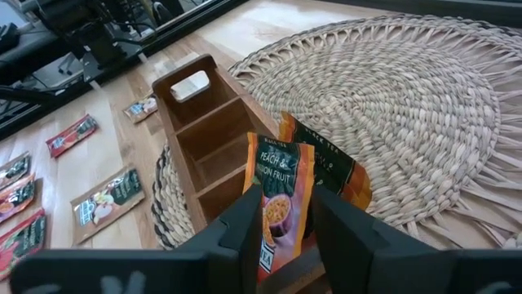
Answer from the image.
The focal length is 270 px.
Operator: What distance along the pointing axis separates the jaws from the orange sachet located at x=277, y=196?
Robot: 14 millimetres
